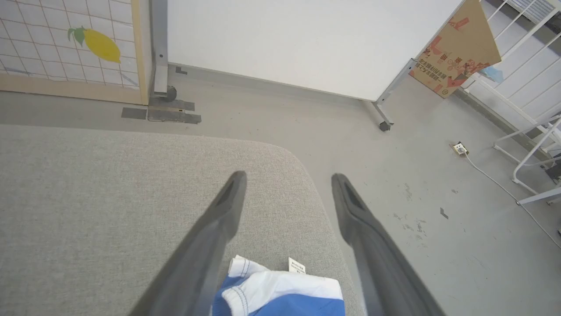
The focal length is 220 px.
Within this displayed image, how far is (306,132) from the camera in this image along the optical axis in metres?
0.962

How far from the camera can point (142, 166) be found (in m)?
0.262

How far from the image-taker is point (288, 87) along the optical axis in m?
1.099

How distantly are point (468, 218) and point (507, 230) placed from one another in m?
0.272

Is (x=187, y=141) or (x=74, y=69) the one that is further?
(x=74, y=69)

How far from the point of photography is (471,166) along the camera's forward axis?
1.294m

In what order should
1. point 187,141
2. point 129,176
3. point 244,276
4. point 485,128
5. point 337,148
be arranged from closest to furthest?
point 244,276 → point 129,176 → point 187,141 → point 337,148 → point 485,128

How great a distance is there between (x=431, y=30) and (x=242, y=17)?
0.812 meters

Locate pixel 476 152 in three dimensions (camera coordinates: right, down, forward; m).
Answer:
(1.305, -0.031, 1.421)

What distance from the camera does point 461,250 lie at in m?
0.850

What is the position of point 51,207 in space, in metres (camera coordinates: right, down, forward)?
(-0.219, 0.048, 0.197)

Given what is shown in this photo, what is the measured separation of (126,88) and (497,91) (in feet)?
8.656

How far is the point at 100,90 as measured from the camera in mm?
650

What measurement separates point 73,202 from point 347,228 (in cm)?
26.2

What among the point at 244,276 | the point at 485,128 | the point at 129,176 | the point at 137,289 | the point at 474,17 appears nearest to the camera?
the point at 137,289

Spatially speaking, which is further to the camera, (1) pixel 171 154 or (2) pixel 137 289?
(1) pixel 171 154

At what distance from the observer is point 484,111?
1.898m

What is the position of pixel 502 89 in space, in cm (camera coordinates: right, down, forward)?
(190.2, -58.3, 178.8)

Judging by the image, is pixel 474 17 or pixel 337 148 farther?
pixel 474 17

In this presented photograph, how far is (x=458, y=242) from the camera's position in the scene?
86.9 cm

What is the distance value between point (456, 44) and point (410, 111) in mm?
550

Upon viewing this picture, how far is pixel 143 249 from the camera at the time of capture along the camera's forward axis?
20.6 centimetres

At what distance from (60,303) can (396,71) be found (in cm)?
129.8
